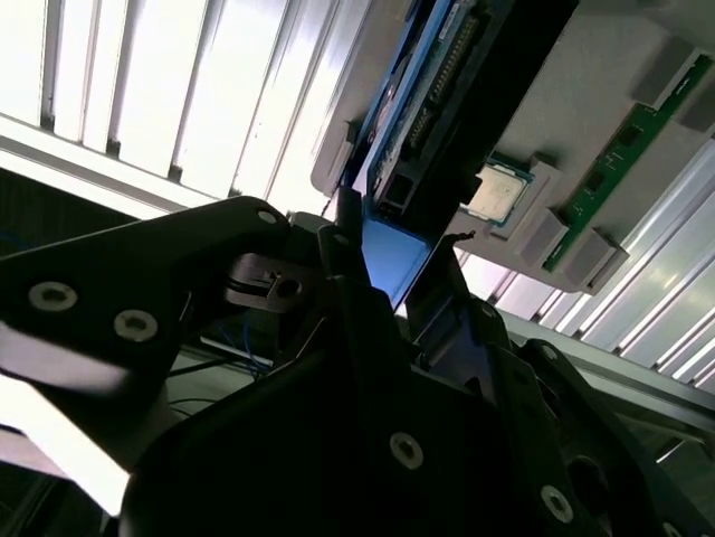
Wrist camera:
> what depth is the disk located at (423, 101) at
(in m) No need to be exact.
0.11 meters
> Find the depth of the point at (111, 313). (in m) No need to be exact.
0.07 meters
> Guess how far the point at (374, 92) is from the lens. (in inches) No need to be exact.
10 inches
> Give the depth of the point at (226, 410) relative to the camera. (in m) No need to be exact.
0.07 meters
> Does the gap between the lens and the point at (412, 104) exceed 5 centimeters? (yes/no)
yes
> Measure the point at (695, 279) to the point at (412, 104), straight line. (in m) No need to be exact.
0.30 meters
